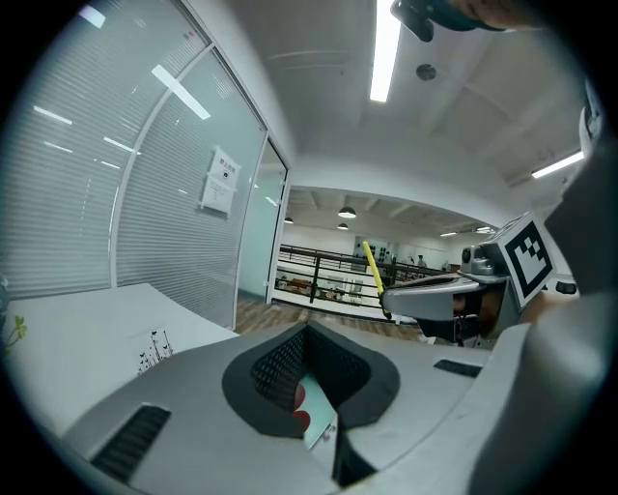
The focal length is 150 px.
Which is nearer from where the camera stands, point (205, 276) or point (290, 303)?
point (205, 276)

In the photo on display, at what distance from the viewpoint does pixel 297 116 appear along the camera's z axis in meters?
2.12

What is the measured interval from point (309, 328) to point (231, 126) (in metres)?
1.53

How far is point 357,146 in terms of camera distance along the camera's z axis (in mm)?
2374

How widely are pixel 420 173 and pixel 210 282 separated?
3545 mm

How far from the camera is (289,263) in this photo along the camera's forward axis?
299.5 cm

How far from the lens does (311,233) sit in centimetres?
407.2

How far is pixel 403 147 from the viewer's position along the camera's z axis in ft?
7.29

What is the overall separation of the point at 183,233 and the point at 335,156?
8.705 ft

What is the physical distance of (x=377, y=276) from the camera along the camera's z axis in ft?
0.55

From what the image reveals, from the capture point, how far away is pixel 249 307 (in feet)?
7.05

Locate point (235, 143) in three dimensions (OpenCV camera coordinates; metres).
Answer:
(-0.665, -0.928, 1.059)

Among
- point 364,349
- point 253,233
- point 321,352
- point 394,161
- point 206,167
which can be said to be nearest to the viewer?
point 364,349

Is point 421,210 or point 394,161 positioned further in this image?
point 421,210

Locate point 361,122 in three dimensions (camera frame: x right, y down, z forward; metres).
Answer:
(1.058, -2.547, 2.338)

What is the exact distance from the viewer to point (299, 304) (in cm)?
252.9

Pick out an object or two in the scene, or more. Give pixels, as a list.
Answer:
- knife (371, 262)

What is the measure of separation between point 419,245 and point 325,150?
3.63m
